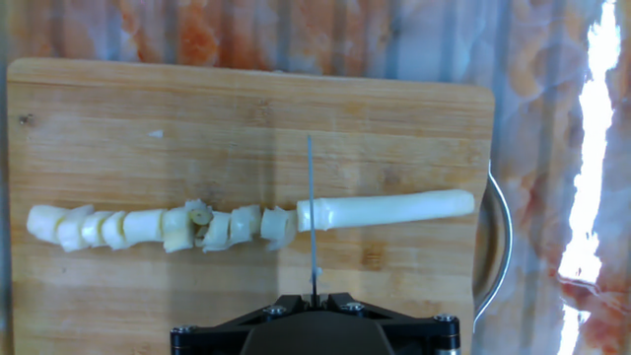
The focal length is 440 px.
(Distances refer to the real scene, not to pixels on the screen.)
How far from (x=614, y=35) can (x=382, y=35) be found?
0.578ft

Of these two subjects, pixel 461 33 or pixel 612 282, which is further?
pixel 612 282

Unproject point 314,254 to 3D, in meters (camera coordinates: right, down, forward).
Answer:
(-0.004, 0.051, 0.320)

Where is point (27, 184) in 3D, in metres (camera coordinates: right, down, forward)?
(-0.204, 0.001, 0.312)

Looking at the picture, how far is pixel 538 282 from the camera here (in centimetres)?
35.2

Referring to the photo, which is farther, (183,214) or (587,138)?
(587,138)

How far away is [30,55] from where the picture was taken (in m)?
0.318

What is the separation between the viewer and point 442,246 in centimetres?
32.7

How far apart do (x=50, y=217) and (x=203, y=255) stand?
0.103 m

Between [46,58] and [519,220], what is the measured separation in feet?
1.184

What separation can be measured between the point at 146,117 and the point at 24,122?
0.083 metres

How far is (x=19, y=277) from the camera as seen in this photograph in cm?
31.9

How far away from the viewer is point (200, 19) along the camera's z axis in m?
0.320

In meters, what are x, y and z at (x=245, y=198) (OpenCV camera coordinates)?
(-0.053, 0.011, 0.318)

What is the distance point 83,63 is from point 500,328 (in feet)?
1.198

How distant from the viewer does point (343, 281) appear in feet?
1.073

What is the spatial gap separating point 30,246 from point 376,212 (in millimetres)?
246

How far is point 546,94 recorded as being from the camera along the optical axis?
1.102 feet

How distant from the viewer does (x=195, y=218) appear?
308mm

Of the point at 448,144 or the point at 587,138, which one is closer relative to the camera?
the point at 448,144

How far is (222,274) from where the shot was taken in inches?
12.74
